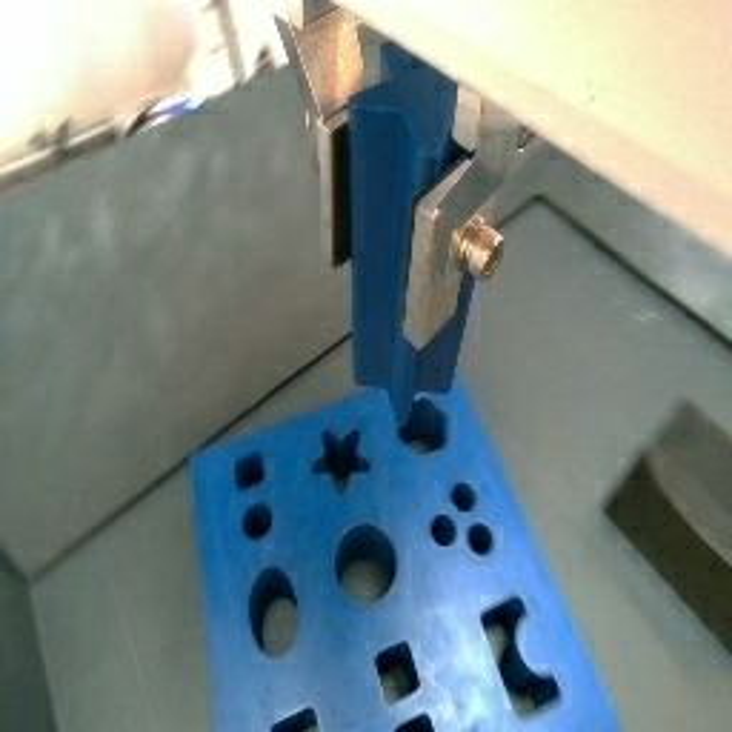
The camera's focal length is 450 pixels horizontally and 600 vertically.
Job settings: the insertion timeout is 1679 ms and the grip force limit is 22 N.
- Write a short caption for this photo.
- A gripper holds a blue star-shaped peg above a board of shaped holes.
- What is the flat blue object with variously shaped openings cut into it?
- It is a blue shape-sorting board with holes for pegs of different shapes.
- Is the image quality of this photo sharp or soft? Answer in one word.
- Soft
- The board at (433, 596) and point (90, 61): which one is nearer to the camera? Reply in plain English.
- The board at (433, 596) is nearer.
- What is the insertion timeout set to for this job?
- The insertion timeout is set to 1679 ms.
